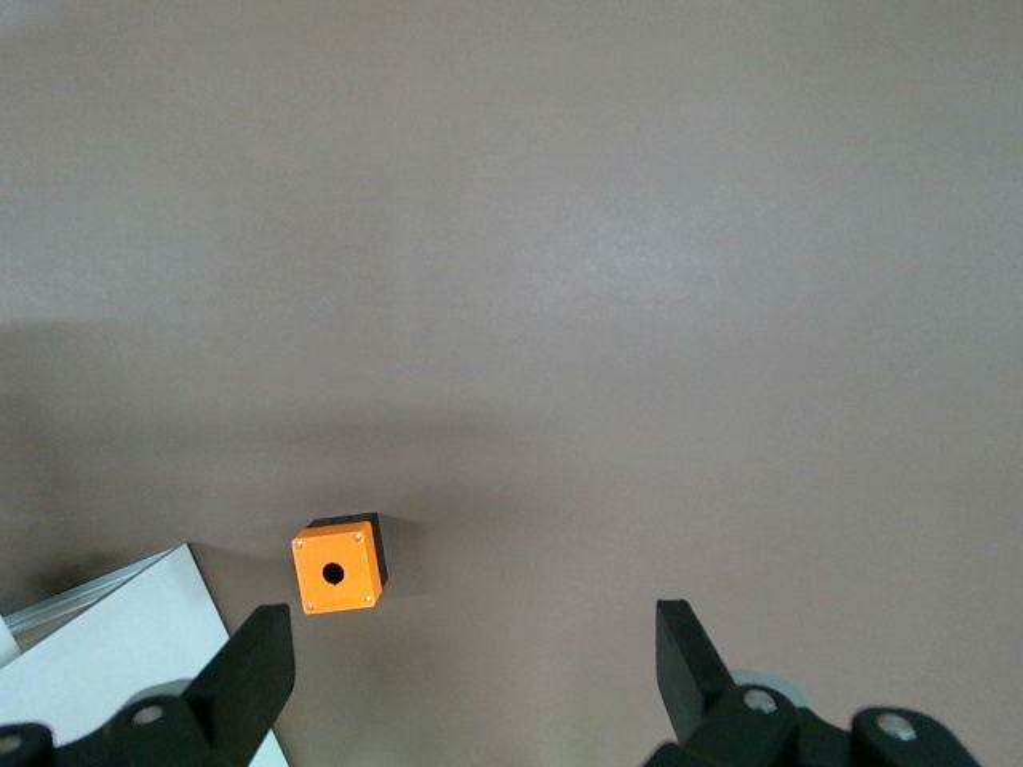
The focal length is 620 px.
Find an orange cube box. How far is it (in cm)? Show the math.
Location: (339, 552)
Endpoints: (333, 519), (346, 609)
Apparent size = √((346 − 333)² + (609 − 519)²) = 91 px
True size ≈ 8.9 cm
Distance from the camera = focal length × true size / apparent size = 620 × 8.9 / 91 = 60.6 cm
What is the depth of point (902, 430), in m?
0.64
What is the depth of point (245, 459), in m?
0.65
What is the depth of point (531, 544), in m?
0.66
